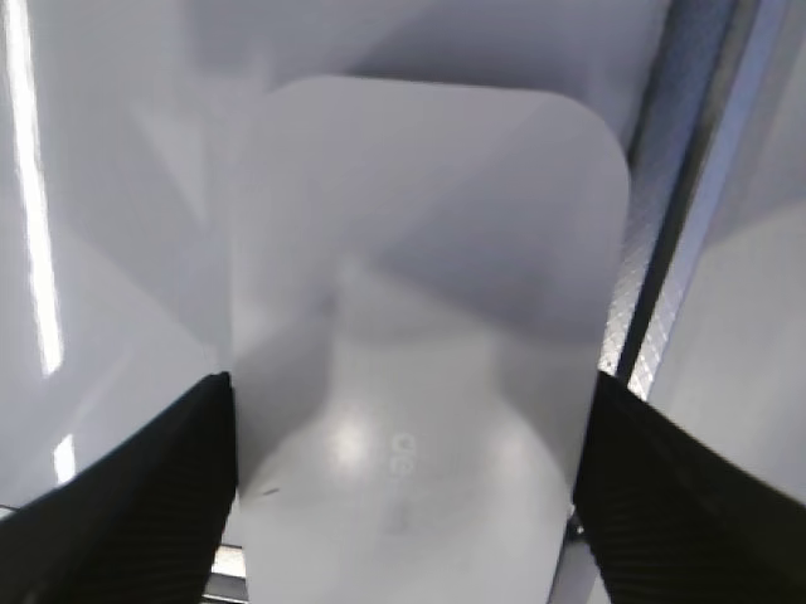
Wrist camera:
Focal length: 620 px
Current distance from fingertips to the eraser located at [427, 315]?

0.029 m

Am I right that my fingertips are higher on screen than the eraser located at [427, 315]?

no

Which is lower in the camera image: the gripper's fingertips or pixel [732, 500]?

pixel [732, 500]

